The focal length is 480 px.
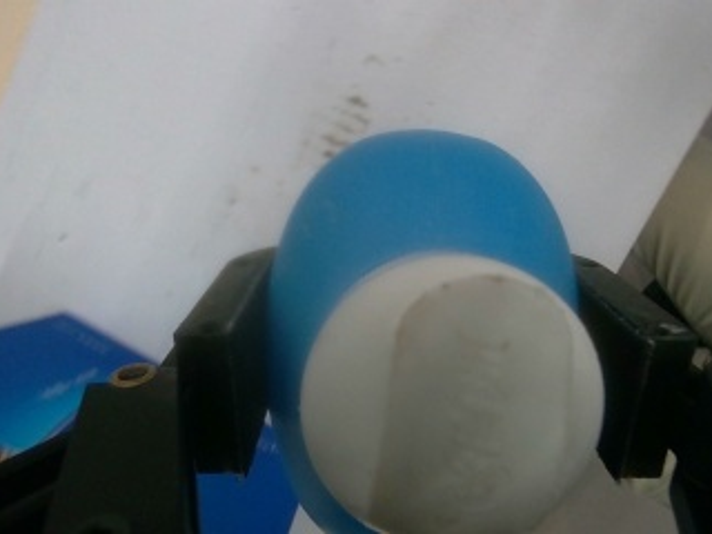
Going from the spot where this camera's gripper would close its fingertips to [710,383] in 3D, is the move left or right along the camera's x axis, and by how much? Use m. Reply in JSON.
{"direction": "right", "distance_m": 0.039}

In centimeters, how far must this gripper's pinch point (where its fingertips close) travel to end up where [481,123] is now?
28.8

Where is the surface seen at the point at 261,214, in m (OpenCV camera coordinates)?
(-0.075, -0.042, 0.385)

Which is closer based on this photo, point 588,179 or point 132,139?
point 588,179

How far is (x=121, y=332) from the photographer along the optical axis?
0.406 meters

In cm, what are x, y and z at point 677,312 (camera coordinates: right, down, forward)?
(38.0, 5.4, 56.2)

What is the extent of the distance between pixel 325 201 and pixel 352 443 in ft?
0.137

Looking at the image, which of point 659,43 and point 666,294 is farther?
point 666,294

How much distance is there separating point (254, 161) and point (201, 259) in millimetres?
90

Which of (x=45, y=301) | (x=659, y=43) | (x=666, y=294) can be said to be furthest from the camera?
(x=666, y=294)

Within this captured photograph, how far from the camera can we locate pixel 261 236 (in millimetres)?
387

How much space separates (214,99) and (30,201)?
0.178 m

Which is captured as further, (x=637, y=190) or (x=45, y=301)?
(x=45, y=301)

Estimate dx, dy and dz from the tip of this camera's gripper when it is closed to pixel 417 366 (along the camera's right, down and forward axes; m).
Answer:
(-0.004, 0.005, -0.052)

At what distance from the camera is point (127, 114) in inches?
15.18

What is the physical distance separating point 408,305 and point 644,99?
1.244 feet

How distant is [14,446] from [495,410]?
283mm

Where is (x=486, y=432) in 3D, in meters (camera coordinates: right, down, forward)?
(0.017, 0.021, 0.062)

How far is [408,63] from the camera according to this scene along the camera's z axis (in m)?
0.363

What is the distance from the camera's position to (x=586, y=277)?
91 mm

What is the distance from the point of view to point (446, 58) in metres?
0.360

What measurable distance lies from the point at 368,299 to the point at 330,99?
335 millimetres

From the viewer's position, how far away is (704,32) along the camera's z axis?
13.50 inches

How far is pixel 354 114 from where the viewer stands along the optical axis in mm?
370

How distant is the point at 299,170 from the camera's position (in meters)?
0.379

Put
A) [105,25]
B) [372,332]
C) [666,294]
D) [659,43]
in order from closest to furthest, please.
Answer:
1. [372,332]
2. [659,43]
3. [105,25]
4. [666,294]

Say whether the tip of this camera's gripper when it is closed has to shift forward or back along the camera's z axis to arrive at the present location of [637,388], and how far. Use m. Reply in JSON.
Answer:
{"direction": "back", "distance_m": 0.039}
